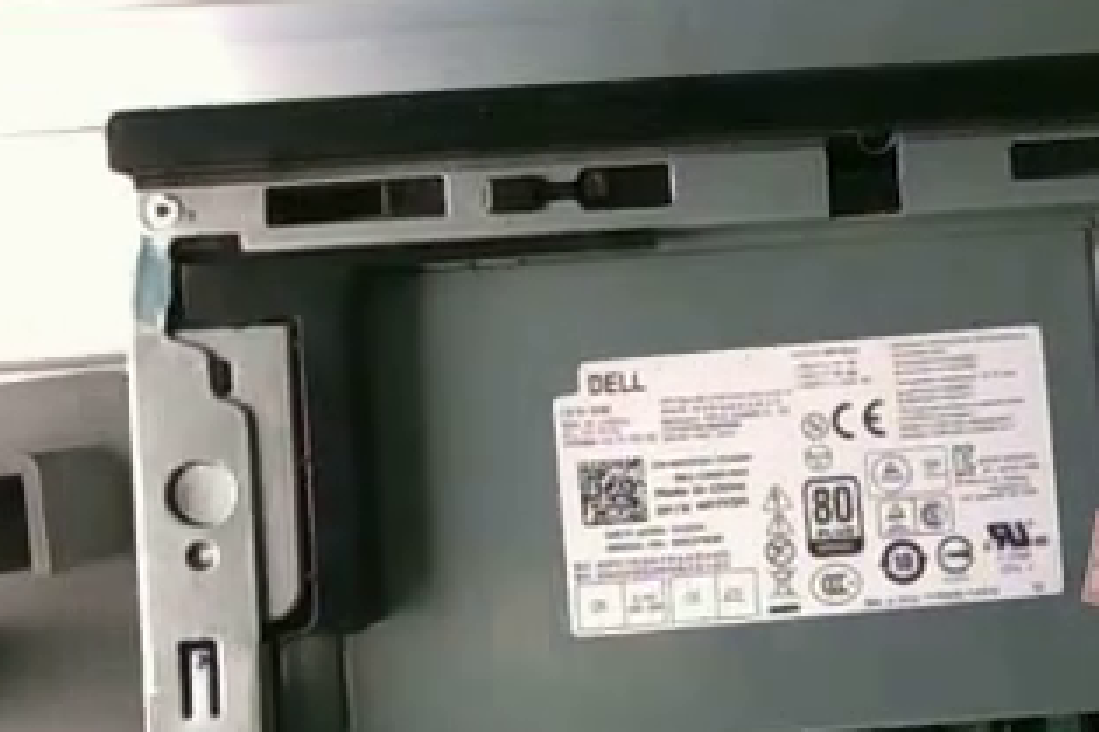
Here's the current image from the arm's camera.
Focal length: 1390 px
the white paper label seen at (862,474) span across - 4 cm
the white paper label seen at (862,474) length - 8 cm
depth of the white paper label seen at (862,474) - 22 cm
